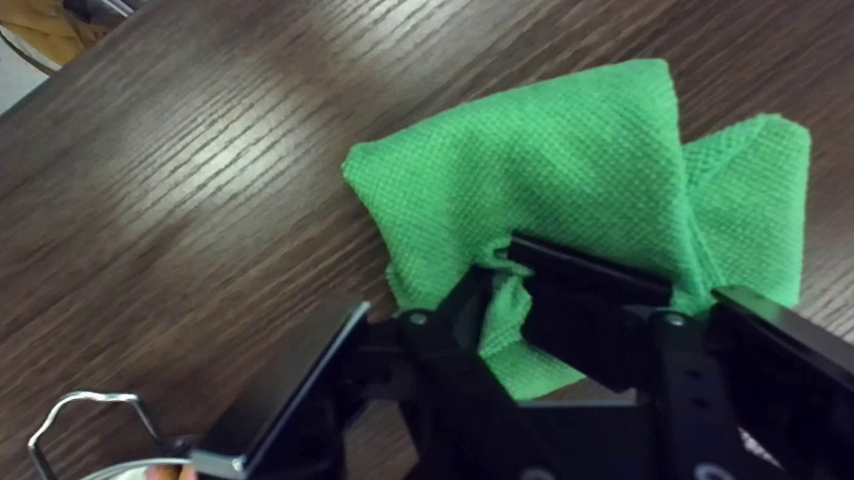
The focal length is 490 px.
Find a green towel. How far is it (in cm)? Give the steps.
Position in the image: (568, 159)
Opposite edges: (391, 289), (811, 140)
Apparent size = sqrt((811 - 391)**2 + (289 - 140)**2) = 446 px
Physical size ~ 12.0 cm
Depth = focal length * physical size / apparent size = 490 * 12.0 / 446 = 13.2 cm
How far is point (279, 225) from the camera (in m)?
0.169
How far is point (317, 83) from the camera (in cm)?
16.5
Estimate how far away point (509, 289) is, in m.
0.149
